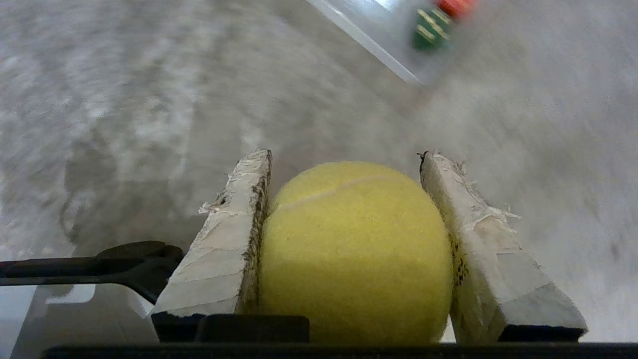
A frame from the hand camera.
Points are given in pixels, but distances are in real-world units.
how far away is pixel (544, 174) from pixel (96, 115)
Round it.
30 in

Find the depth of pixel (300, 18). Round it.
20 in

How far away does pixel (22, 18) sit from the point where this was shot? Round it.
21 in

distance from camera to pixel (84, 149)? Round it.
22 in

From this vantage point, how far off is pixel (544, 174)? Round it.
20 in

